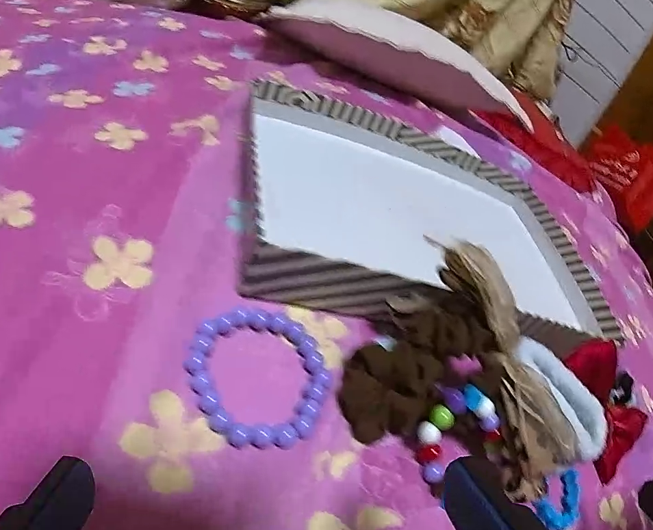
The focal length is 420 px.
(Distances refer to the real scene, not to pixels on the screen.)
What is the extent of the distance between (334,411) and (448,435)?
67mm

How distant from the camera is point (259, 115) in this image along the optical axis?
0.362m

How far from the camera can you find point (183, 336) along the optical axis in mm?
175

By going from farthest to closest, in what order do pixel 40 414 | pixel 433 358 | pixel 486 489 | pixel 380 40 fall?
pixel 380 40
pixel 433 358
pixel 40 414
pixel 486 489

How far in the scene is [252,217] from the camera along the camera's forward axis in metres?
0.213

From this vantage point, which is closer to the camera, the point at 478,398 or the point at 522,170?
the point at 478,398

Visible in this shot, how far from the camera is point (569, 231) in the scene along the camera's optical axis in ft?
1.824

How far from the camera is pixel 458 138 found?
1.749ft

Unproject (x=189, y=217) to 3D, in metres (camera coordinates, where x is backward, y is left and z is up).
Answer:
(-0.232, 0.077, 0.029)

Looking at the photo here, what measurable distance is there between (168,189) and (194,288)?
0.269 ft

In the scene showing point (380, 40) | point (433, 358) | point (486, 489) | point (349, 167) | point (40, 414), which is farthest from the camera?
point (380, 40)

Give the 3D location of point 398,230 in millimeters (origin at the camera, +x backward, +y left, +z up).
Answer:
(-311, -54, 27)

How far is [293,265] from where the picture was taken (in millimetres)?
195

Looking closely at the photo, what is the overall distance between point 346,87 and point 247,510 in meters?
0.536

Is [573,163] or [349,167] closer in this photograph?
[349,167]

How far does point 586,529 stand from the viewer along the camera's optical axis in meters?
0.189

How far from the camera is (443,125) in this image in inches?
22.49

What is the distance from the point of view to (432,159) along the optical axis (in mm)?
420

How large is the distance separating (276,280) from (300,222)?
0.244 ft

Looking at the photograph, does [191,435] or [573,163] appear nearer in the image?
[191,435]

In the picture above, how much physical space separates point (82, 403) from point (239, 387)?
0.066 meters

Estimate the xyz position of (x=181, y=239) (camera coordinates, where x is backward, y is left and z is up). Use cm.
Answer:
(-21.7, 7.7, 1.5)

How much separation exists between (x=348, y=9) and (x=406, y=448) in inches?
21.33
